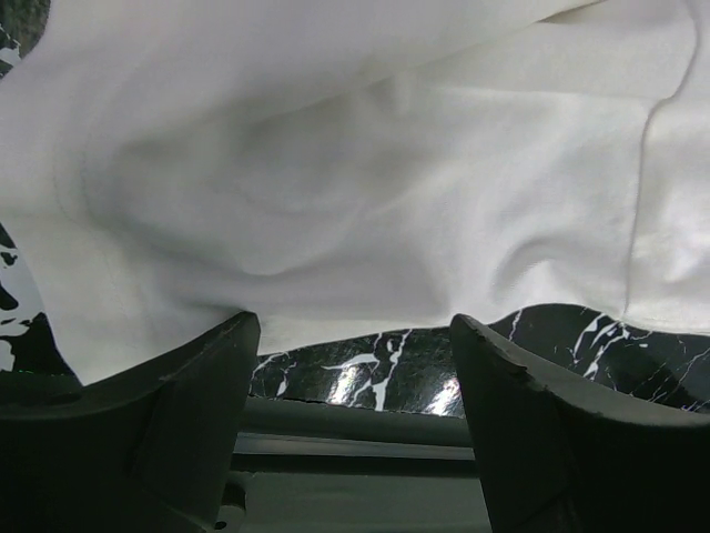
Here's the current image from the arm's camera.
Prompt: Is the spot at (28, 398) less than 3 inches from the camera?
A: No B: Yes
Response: A

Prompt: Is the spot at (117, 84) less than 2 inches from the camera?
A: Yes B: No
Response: B

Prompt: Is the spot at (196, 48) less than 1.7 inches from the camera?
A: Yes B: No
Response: B

